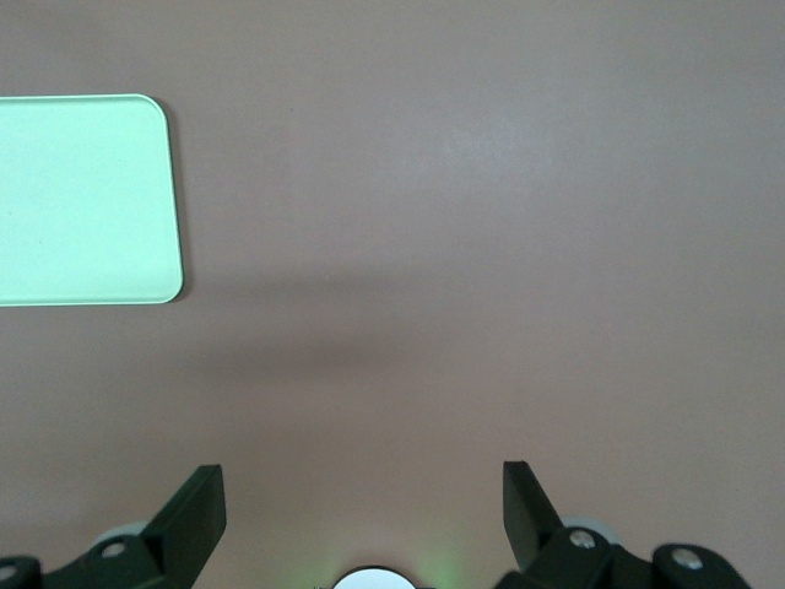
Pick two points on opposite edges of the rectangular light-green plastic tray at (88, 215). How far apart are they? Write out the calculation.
Actual span ≈ 27.0 cm
Edges: (88, 96), (91, 304)
Span in the image = √((91 - 88)² + (304 - 96)²) = 208 px
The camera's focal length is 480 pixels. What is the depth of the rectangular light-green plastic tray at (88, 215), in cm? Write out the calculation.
Distance from the camera = focal length × actual span / span in the image = 480 × 27.0 / 208 = 62.3 cm
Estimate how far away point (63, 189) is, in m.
0.62
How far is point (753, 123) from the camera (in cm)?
57.9
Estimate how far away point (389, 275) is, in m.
0.63
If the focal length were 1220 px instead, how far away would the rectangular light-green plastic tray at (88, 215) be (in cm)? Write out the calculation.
Distance from the camera = focal length × actual span / span in the image = 1220 × 27.0 / 208 = 158.4 cm
